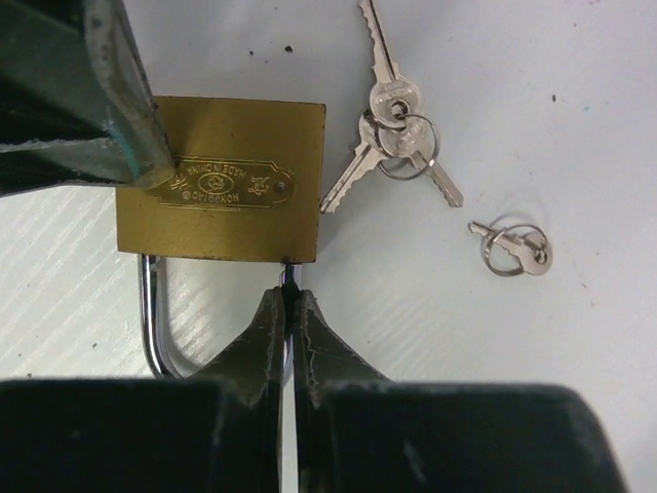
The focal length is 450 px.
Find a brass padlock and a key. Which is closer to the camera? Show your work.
Brass padlock: pixel (231, 211), depth ≈ 13.5 cm
Key: pixel (528, 247), depth ≈ 16.6 cm
Depths: 13.5 < 16.6
Closer: brass padlock
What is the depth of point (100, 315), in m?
0.162
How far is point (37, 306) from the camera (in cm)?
15.9
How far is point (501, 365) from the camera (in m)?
0.178
